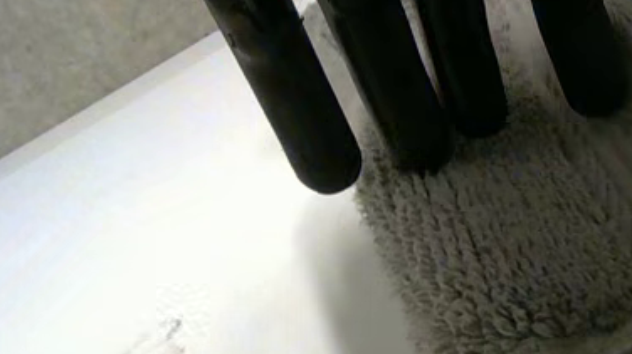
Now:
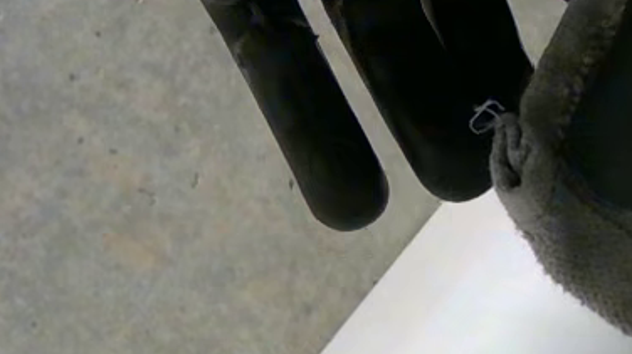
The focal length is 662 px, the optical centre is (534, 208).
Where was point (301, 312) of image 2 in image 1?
[143, 37]
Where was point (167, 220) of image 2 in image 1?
out of view
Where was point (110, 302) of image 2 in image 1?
out of view
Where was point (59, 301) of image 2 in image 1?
out of view
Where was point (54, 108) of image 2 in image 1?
out of view
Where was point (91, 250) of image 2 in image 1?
out of view
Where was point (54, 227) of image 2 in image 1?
out of view
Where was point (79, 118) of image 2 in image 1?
out of view
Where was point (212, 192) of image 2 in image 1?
out of view
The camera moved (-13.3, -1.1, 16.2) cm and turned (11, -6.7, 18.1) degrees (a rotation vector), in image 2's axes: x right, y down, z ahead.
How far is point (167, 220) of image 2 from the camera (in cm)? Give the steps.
Match in image 1: out of view, so can't triangulate
Depth by eye: about 49.7 cm
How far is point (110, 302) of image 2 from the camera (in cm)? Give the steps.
Match in image 1: out of view, so can't triangulate
Depth by eye: about 48.7 cm
